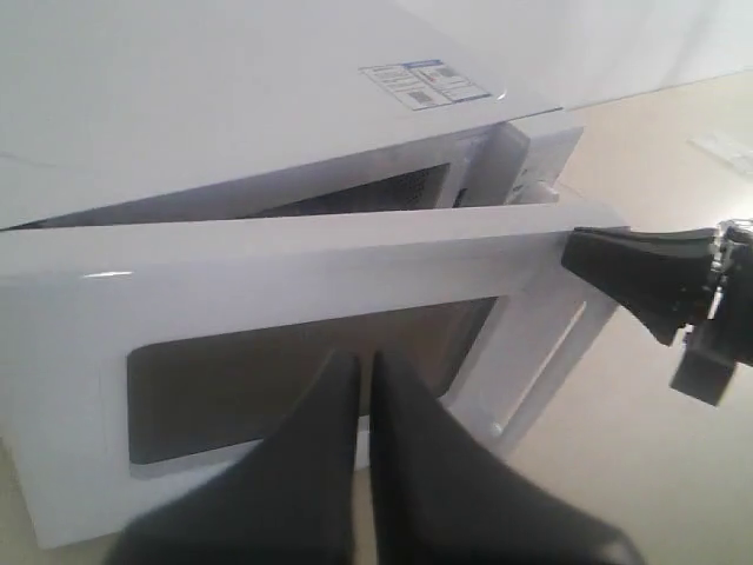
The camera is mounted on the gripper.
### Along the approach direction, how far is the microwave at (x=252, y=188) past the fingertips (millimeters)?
202 millimeters

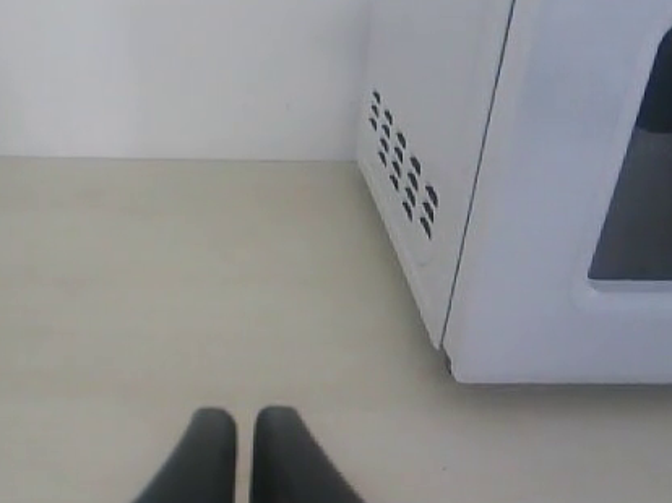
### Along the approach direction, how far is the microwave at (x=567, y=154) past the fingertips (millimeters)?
232 millimeters

